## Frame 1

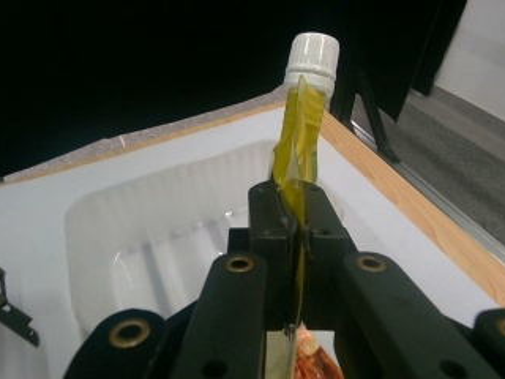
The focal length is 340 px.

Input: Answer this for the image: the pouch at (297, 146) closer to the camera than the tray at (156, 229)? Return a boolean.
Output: true
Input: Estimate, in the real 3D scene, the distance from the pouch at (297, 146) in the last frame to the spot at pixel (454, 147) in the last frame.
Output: 164.4 cm
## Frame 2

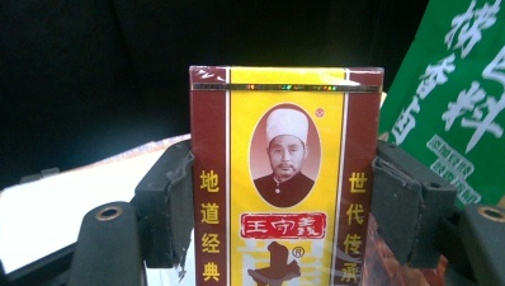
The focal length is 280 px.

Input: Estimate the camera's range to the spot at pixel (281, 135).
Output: 8.8 cm
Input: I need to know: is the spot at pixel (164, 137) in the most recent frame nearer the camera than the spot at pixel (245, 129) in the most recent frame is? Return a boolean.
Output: false
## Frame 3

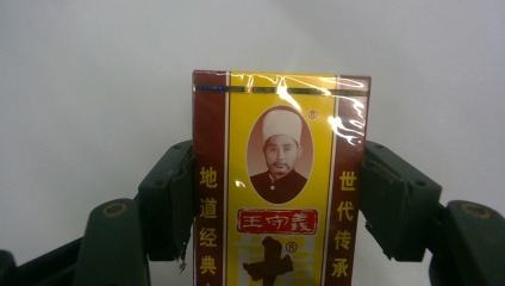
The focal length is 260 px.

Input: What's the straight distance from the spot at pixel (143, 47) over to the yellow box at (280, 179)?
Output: 11.5 cm
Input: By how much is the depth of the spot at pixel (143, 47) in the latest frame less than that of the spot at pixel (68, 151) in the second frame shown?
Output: 93.9 cm
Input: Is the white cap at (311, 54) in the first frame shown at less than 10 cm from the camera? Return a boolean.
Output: false
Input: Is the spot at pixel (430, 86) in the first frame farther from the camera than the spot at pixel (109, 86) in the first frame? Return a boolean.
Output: true
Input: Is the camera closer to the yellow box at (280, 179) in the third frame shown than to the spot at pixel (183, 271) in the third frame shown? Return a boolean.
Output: true
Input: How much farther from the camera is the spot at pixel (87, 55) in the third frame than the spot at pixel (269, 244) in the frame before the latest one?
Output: 5.4 cm
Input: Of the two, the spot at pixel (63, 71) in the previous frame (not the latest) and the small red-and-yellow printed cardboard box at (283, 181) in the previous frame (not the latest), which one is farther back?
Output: the spot at pixel (63, 71) in the previous frame (not the latest)
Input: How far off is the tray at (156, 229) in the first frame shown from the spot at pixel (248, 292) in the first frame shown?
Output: 34.8 cm
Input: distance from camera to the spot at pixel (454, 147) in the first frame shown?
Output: 149.5 cm
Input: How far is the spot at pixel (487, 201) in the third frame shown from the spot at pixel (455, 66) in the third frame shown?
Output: 7.4 cm
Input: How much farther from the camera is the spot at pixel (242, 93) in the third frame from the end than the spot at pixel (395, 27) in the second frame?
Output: 43.0 cm
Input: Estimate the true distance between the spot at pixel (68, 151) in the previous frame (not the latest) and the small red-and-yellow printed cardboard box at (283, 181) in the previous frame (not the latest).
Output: 123.6 cm
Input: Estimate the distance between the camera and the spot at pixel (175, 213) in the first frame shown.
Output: 39.0 cm
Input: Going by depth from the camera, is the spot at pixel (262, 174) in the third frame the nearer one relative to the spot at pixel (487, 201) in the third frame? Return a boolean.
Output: true
